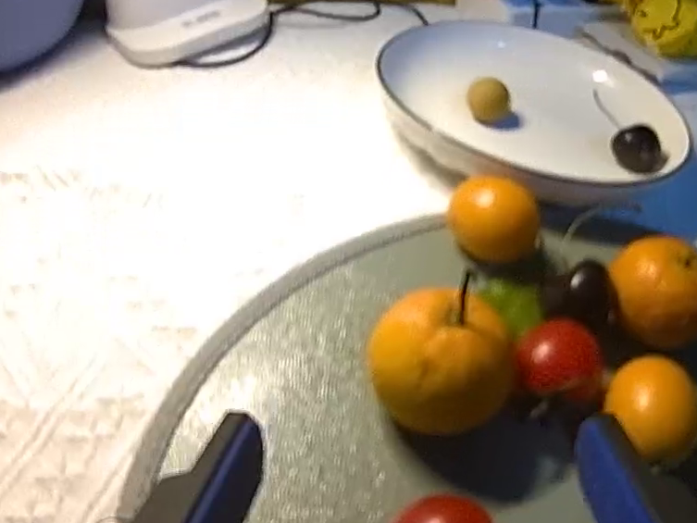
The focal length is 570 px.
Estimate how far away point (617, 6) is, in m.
0.432
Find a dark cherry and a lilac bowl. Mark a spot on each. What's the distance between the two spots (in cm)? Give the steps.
Dark cherry: at (582, 291), depth ≈ 19.0 cm
Lilac bowl: at (1, 19), depth ≈ 24.1 cm
Difference in the image plane ≈ 34.0 cm
Depth difference = 24.1 - 19.0 = 5.1 cm
Total distance = √(difference in the image plane² + depth difference²) = √(34.0² + 5.1²) = 34.4 cm
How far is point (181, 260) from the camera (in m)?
0.205
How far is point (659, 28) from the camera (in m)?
0.381
